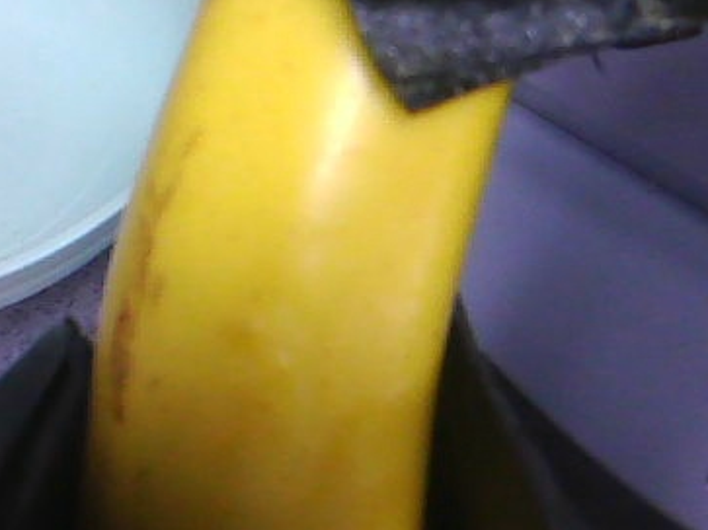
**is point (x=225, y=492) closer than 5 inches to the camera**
Yes

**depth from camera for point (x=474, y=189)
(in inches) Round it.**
4 inches from the camera.

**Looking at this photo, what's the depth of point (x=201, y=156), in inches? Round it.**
Approximately 4 inches.

